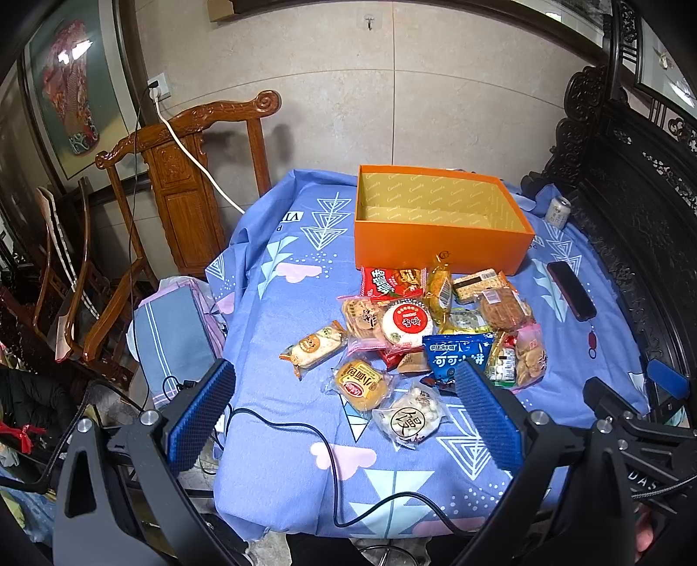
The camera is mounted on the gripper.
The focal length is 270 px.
Operator: How far into the scene is the spot at pixel (224, 199), counting from the camera?
Robot: 32.1 inches
Operator: Figure out whether the spot at pixel (134, 375) or the spot at pixel (265, 498) is nearer the camera.
Robot: the spot at pixel (265, 498)
Operator: Pick the nearer of the spot at pixel (435, 351) and the spot at pixel (450, 304).
Robot: the spot at pixel (435, 351)
Operator: how far between the spot at pixel (365, 225) and the spot at pixel (435, 351)
Robot: 8.7 inches
Operator: Taking 40 inches as the threshold, is the spot at pixel (458, 288) beyond it from the camera? (Y/N)
Robot: N
Operator: distance camera the spot at pixel (365, 225)
Robot: 16.5 inches
Operator: How distant is the spot at pixel (134, 375) from the spot at pixel (450, 304)?
Robot: 34.9 inches
